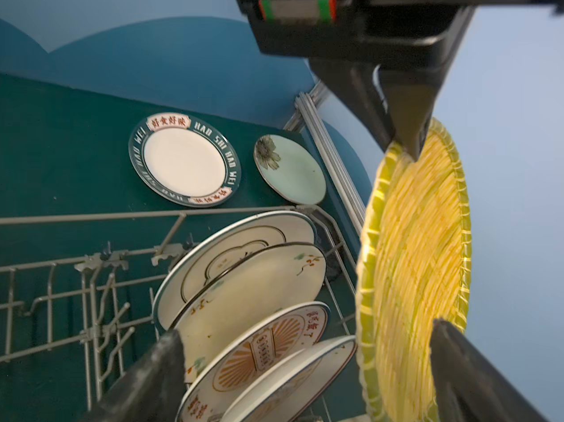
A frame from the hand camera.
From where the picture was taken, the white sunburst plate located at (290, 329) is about 320 mm away.
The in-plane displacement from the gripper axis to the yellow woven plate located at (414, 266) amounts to 75 mm right and 50 mm down.
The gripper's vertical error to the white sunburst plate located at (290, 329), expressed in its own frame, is 199 mm down.
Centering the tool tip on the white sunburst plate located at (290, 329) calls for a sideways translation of 8 mm left.
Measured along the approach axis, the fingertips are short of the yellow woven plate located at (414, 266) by 83 mm.
